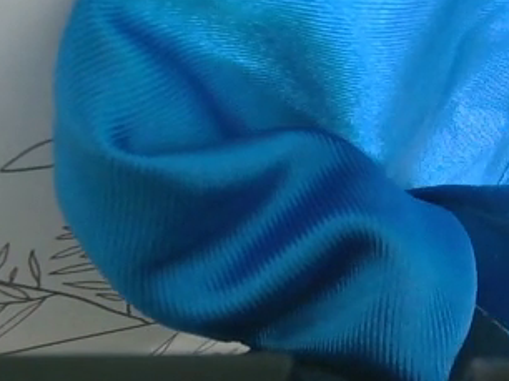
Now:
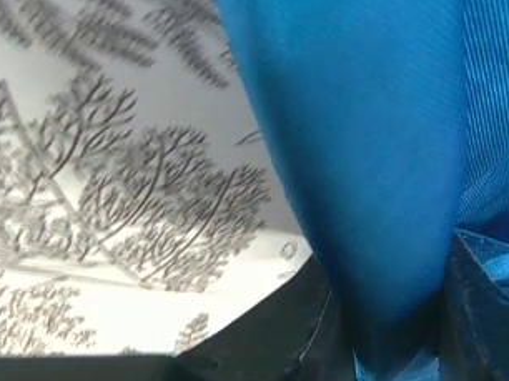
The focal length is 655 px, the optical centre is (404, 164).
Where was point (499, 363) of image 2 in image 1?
on the gripper
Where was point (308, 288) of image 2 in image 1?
on the gripper
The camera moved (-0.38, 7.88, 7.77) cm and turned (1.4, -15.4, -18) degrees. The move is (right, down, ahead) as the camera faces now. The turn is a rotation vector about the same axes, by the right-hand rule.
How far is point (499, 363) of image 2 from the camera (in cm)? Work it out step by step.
Same point in image 1: it moves with the camera, so can't triangulate
Estimated depth ≈ 7.3 cm
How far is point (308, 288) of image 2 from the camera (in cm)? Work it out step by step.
Same point in image 1: it moves with the camera, so can't triangulate
Estimated depth ≈ 10.3 cm
